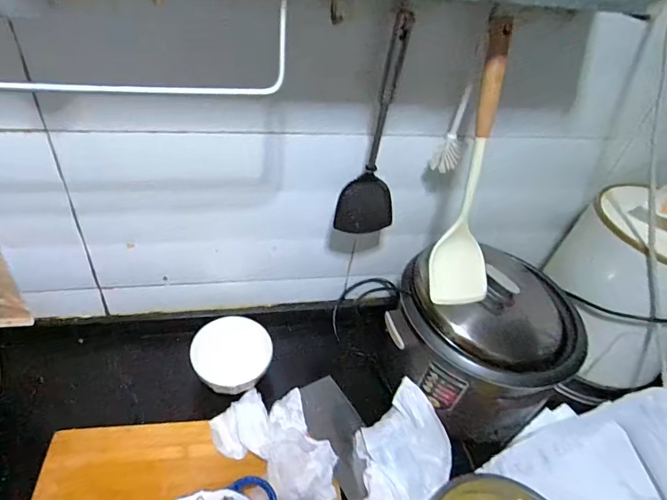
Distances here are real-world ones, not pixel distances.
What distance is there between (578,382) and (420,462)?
0.408m

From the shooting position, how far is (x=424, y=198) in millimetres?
737

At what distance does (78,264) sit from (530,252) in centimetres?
92.5

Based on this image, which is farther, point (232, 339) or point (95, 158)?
point (232, 339)

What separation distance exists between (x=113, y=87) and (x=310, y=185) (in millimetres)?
309

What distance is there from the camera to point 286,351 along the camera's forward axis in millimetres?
838

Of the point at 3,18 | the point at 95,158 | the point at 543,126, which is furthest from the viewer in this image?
the point at 543,126

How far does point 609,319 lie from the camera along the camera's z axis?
0.733 m

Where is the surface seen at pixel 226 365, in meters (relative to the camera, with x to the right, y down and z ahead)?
(-0.185, 0.198, 0.721)

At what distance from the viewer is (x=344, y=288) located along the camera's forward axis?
2.792 feet

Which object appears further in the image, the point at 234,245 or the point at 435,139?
the point at 234,245

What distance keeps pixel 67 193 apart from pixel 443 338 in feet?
1.913

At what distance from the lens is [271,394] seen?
0.788 m

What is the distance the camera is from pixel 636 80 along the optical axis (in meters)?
0.655

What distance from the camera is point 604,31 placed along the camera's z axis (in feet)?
2.282

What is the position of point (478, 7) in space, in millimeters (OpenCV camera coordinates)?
(178, -300, 521)

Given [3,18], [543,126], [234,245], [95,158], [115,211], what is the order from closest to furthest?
[3,18] → [95,158] → [115,211] → [234,245] → [543,126]

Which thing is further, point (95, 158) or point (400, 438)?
point (400, 438)

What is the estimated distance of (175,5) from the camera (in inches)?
18.25

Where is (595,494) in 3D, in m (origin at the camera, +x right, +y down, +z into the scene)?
(0.396, 0.372, 0.678)

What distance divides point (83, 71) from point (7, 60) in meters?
0.077

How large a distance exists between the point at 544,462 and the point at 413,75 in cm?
64.1

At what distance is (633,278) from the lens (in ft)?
2.796
